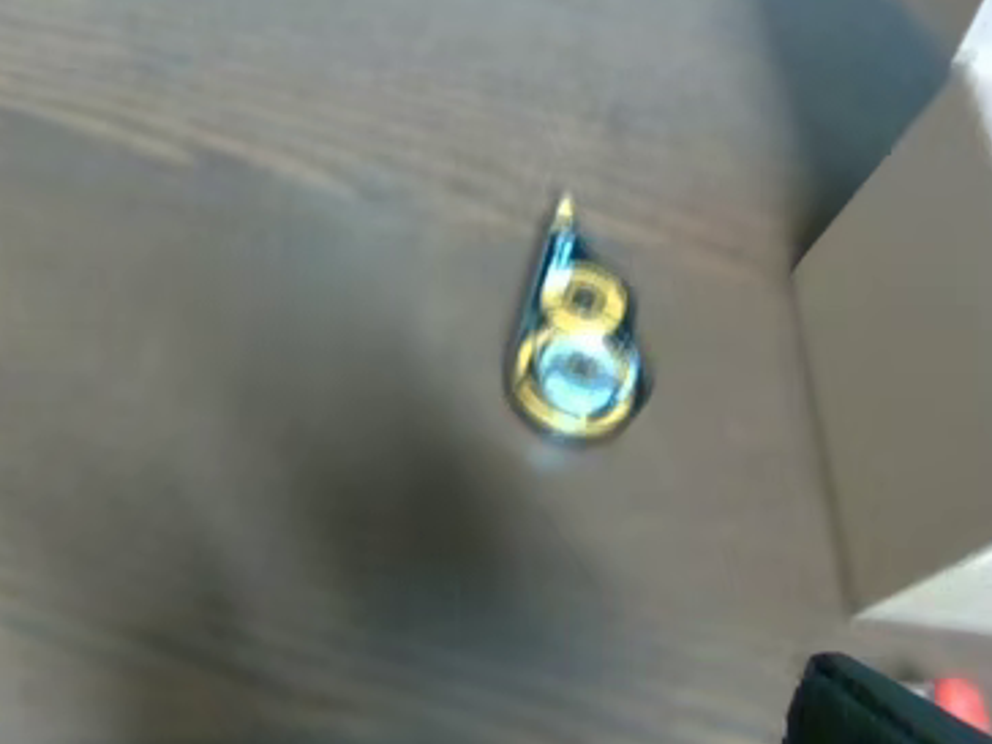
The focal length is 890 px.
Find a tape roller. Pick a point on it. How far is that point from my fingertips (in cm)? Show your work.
Where the fingertips would meet: at (367, 699), depth ≈ 9.5 cm
Tape roller: at (576, 369), depth ≈ 28.5 cm
Ahead = object depth - fingertip depth = 28.5 - 9.5 = 19.0 cm
Right of the fingertips ≈ 6.5 cm
Down from the fingertips ≈ -3.9 cm
Straight-line distance = √(ahead² + right² + down²) = √(19.0² + 6.5² + (-3.9)²) = 20.5 cm
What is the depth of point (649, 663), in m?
0.251
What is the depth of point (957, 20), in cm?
27.3
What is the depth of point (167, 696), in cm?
23.1
